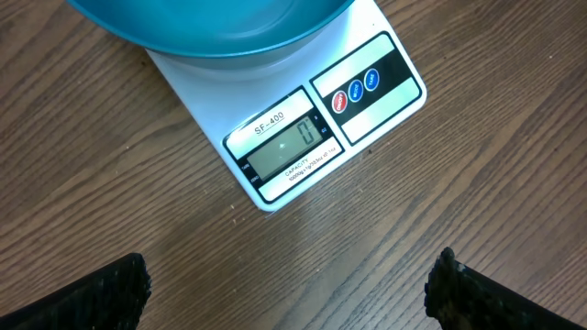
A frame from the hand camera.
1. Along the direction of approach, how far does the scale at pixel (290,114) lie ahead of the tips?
Approximately 12.9cm
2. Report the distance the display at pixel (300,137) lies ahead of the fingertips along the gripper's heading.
Approximately 12.5cm
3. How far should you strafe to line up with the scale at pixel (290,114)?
Left by 0.3cm
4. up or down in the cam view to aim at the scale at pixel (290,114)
Up
